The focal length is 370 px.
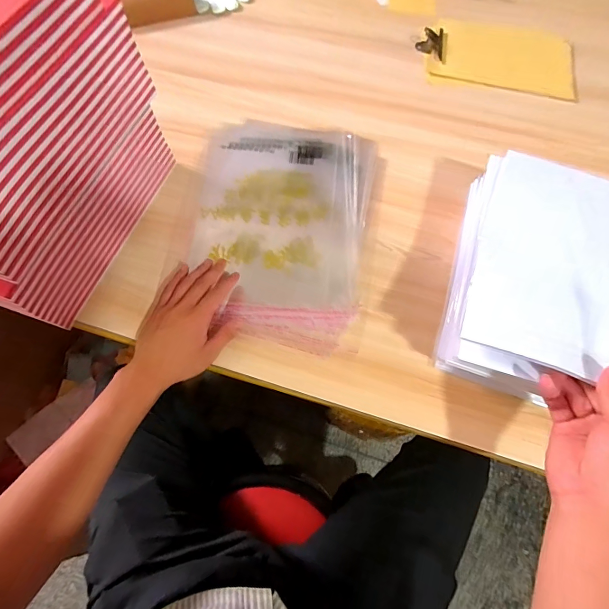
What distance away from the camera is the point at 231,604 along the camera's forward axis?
350 millimetres

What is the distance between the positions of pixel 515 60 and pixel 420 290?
1.741 ft

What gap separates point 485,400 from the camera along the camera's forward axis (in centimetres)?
43.2

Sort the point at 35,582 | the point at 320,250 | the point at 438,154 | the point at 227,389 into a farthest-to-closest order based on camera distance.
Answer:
1. the point at 227,389
2. the point at 438,154
3. the point at 320,250
4. the point at 35,582

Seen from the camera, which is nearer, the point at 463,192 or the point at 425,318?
the point at 425,318

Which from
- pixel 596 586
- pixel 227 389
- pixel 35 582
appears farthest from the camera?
pixel 227 389

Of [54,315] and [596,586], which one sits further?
[54,315]

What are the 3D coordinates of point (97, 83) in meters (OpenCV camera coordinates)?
(-0.220, -0.235, 0.389)

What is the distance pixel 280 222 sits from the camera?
524 millimetres

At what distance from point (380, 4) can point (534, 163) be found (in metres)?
0.547

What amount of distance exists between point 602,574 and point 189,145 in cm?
69.2

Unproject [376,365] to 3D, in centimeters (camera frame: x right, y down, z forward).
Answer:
(8.8, 7.4, 44.6)

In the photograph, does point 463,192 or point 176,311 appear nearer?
point 176,311

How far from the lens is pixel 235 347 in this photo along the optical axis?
17.28 inches

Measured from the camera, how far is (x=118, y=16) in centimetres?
39.1

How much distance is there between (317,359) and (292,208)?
22.6 cm

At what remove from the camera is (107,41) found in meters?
0.388

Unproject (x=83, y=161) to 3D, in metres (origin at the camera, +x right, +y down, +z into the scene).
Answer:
(-0.240, -0.155, 0.398)

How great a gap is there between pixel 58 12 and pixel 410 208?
1.489ft

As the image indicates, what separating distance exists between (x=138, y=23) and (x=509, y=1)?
74.7cm

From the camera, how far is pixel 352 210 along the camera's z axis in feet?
1.763

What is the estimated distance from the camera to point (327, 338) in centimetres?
45.8

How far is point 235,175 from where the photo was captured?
55.2 cm
